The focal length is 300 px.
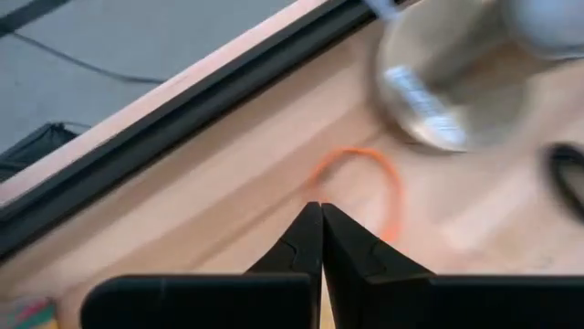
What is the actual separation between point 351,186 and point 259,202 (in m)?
0.06

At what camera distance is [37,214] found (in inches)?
6.14

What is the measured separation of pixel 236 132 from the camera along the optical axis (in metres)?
0.18

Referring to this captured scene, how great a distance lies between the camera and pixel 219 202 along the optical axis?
0.570ft

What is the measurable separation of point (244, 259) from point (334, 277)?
4.01 inches

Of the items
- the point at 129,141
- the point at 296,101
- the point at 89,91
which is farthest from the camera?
the point at 89,91

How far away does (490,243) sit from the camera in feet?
0.58

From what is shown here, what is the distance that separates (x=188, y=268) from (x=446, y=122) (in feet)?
0.55

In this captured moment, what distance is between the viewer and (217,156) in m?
0.18

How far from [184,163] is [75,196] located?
59 mm

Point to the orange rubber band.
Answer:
(366, 186)

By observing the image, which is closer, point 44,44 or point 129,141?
point 129,141

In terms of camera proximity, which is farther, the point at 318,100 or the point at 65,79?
the point at 65,79

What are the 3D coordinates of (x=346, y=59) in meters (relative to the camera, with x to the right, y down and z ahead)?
(0.033, -0.069, 0.189)

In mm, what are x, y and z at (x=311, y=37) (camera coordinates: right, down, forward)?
(10, -77, 174)

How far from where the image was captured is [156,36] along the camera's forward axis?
104.6cm

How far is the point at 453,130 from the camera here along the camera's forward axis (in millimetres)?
165

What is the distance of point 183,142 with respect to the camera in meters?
0.18
